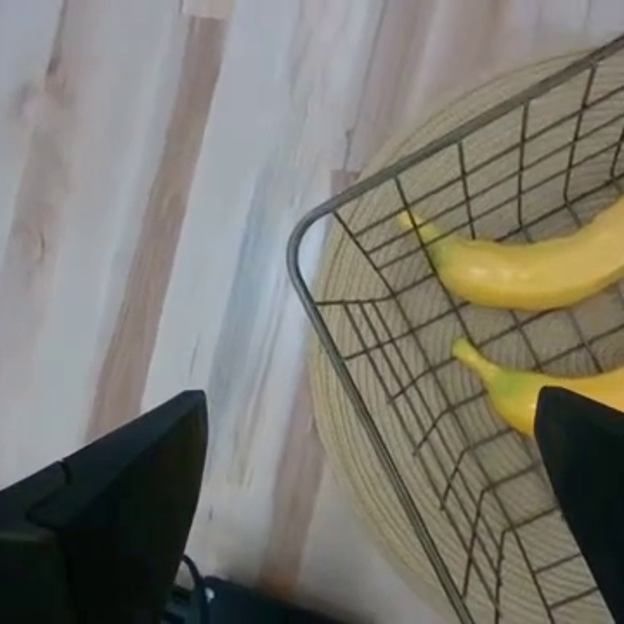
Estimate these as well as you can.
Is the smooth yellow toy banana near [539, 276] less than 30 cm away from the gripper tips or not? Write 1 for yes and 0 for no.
1

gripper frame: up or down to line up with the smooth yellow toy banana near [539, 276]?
down

